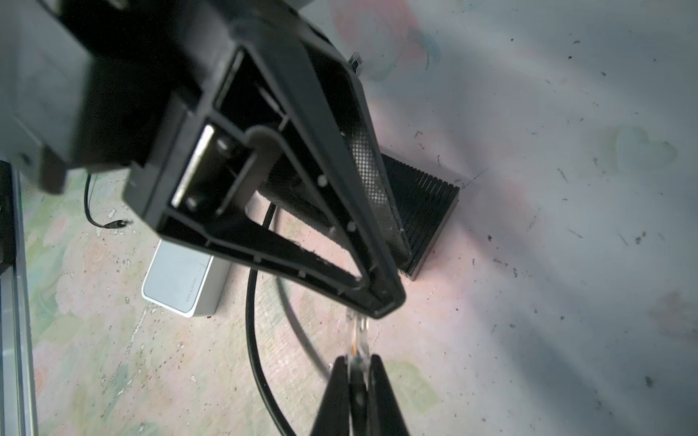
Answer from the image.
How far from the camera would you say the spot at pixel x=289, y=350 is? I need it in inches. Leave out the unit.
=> 7.8
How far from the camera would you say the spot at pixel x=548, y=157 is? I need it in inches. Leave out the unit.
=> 7.2
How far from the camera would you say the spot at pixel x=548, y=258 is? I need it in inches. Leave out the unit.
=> 6.5
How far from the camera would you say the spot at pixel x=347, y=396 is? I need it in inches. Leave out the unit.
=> 2.9
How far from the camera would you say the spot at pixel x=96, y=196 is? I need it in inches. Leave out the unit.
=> 12.6
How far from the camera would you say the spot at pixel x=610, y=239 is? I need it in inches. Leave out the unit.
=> 6.2
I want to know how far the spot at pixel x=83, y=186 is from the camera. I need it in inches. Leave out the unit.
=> 13.1
